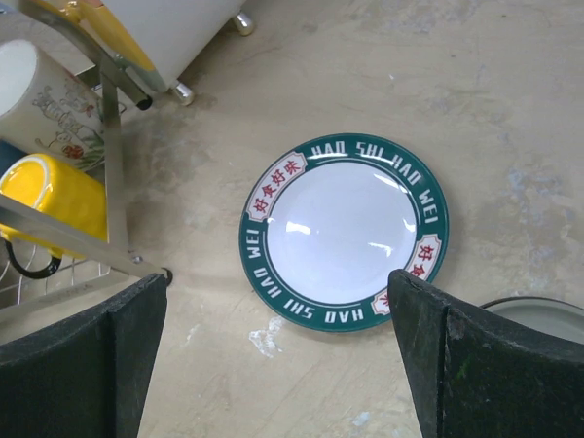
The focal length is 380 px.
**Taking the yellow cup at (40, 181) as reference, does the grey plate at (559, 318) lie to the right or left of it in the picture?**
right

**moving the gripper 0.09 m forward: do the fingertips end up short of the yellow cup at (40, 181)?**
Yes

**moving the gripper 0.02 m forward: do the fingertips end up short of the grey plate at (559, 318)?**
Yes

